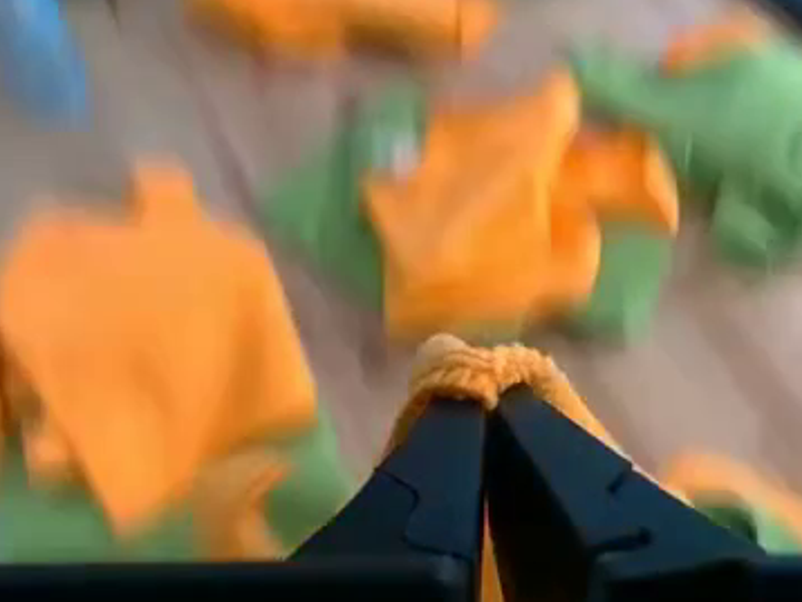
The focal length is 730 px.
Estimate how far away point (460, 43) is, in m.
0.617
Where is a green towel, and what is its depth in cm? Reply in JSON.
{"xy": [310, 207], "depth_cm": 51.0}
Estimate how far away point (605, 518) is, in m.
0.065
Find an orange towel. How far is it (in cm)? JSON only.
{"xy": [142, 325], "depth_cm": 39.2}
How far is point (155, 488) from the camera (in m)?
0.380
